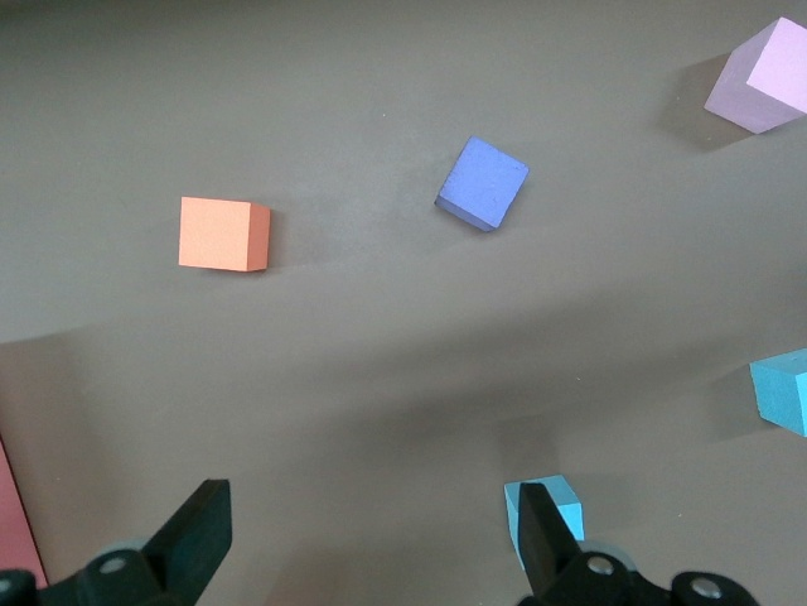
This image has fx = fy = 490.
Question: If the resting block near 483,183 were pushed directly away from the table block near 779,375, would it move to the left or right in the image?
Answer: left

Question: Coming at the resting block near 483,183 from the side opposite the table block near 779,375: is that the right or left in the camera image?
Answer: left

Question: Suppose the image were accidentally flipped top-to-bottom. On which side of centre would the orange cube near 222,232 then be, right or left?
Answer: left

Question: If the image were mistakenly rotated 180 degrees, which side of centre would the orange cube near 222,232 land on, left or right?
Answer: right

